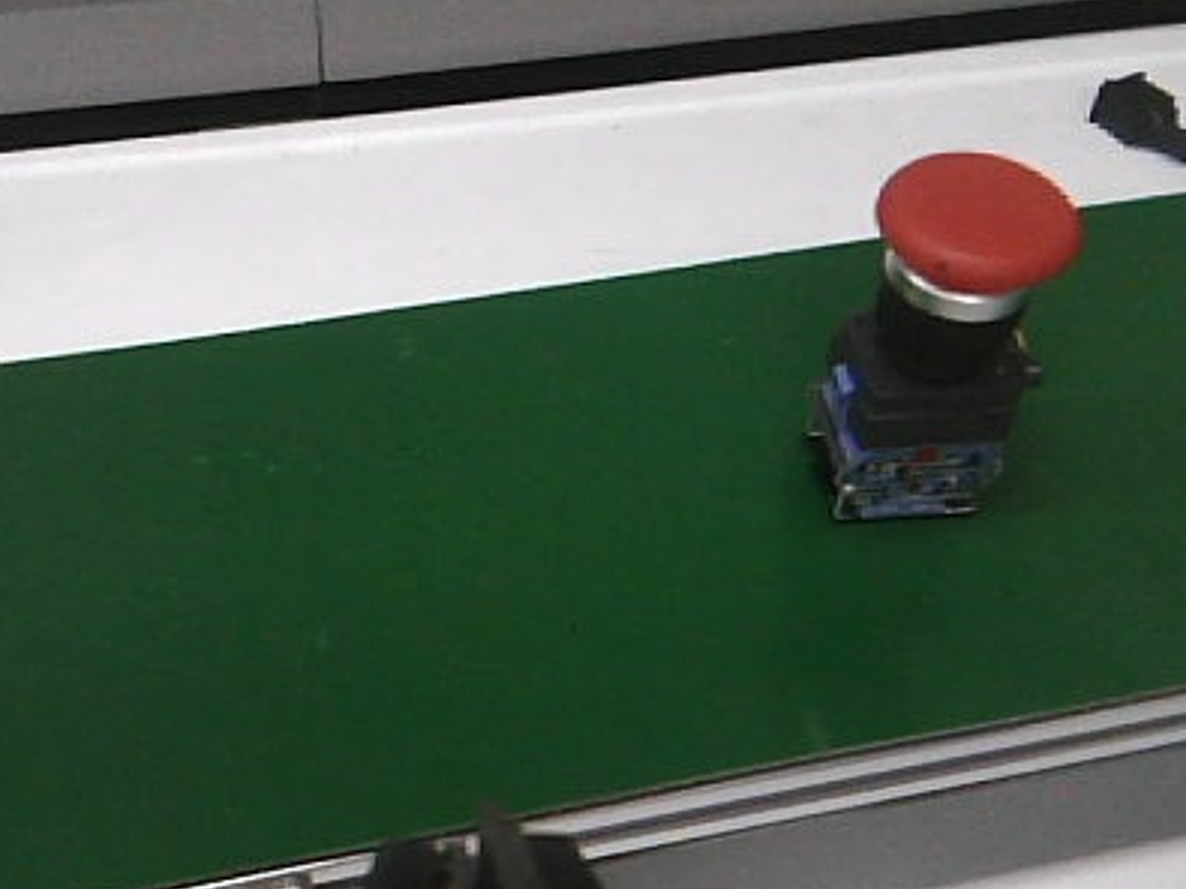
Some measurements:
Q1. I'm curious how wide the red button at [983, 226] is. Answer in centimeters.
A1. about 3.6 centimeters

